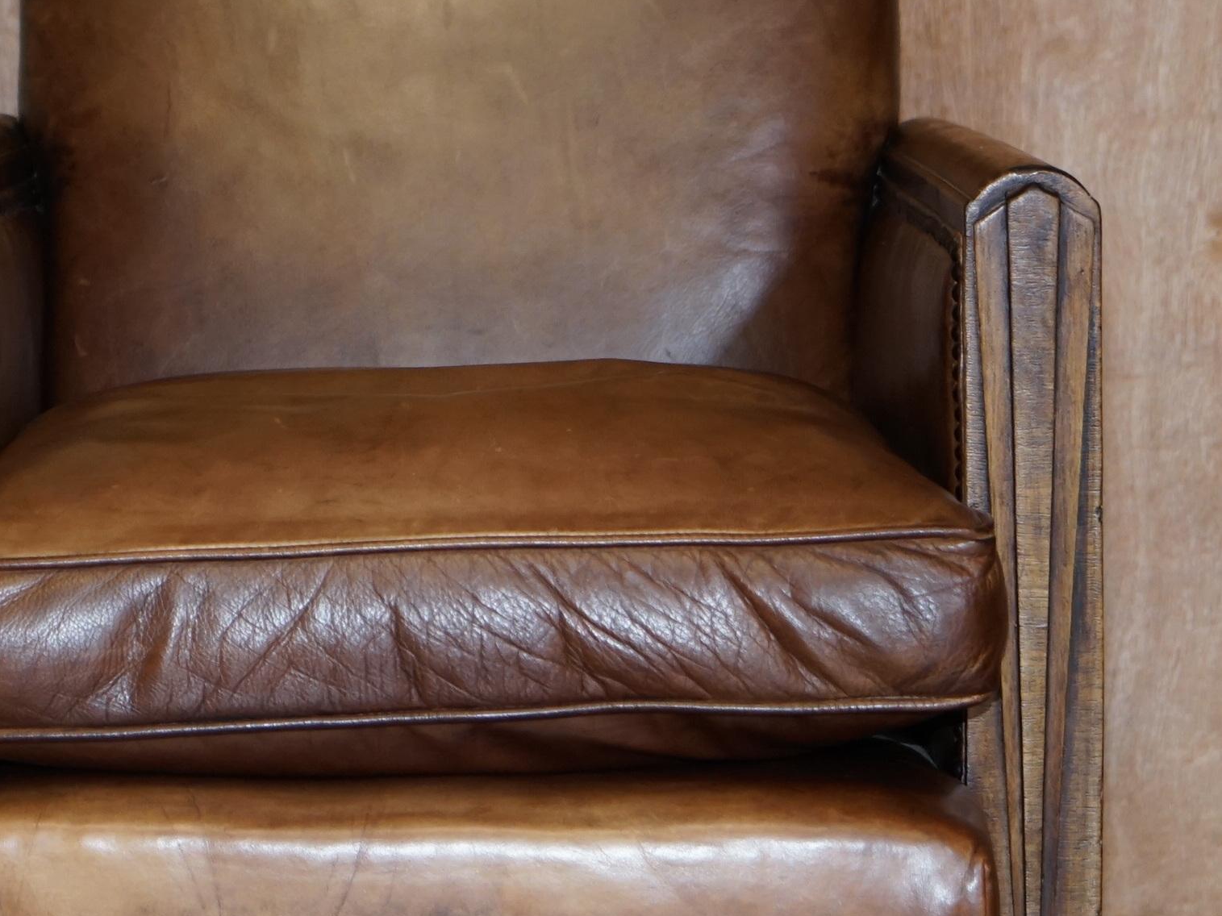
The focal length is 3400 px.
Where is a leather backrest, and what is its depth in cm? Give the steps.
Pixel: (457, 43)
Endpoints: (22, 64), (893, 29)
Span in the image = √((893 − 22)² + (64 − 29)²) = 872 px
Physical span ≈ 56.9 cm
Depth = focal length × physical span / span in the image = 3400 × 56.9 / 872 = 221.9 cm
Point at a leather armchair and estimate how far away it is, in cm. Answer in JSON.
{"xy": [452, 529], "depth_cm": 169.6}
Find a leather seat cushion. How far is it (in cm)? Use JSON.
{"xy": [431, 572], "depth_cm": 168.1}
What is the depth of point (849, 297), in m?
2.17
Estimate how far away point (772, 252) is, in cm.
218.7
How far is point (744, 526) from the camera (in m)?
1.70
